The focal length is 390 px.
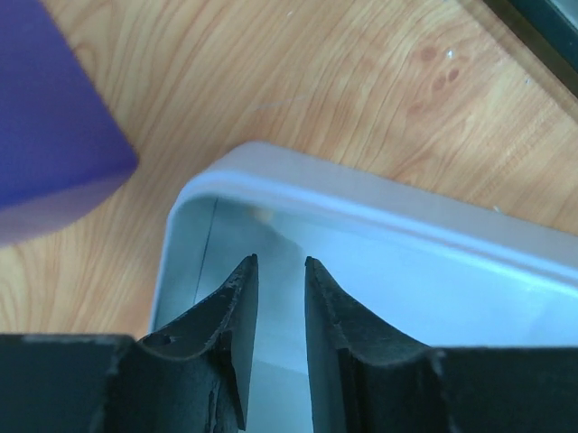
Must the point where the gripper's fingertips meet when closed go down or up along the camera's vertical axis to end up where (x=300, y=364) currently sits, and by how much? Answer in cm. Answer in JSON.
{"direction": "down", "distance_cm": 5.0}

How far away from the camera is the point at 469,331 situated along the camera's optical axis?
0.542 ft

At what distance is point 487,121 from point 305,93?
0.215 feet

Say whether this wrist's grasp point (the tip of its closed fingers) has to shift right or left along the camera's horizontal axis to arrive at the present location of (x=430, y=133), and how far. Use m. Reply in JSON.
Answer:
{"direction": "right", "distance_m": 0.054}

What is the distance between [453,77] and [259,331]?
13.0cm

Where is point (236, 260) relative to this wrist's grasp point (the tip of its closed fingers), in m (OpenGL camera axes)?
(-0.020, 0.000, -0.018)

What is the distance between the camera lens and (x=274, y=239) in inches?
6.37

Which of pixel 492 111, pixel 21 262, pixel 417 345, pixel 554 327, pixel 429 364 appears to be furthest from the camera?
pixel 21 262

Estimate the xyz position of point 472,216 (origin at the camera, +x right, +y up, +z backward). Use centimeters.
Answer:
(6.3, 0.0, -13.4)

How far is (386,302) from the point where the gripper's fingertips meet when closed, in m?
0.050

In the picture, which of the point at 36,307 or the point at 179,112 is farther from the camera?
the point at 36,307

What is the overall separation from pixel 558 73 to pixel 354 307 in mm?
106

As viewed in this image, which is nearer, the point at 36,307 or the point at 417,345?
the point at 417,345

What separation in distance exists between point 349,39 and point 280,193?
2.72 inches

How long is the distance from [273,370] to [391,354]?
0.422ft

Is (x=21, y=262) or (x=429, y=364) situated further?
(x=21, y=262)

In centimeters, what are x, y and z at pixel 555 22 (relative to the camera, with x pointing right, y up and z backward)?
(7.8, 5.7, -11.4)

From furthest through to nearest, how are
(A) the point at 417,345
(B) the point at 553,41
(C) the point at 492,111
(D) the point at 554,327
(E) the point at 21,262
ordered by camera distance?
(E) the point at 21,262
(D) the point at 554,327
(C) the point at 492,111
(B) the point at 553,41
(A) the point at 417,345

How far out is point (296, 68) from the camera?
0.462 feet

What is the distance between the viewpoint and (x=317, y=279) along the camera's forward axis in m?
0.117

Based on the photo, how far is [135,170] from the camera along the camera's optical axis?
16.1 centimetres

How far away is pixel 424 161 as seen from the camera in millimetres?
147

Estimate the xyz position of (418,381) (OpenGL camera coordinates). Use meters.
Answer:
(0.012, -0.015, -0.035)

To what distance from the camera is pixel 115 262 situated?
0.580 feet

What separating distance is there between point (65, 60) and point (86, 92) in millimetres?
13

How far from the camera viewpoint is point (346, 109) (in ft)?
0.472

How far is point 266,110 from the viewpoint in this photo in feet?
0.482
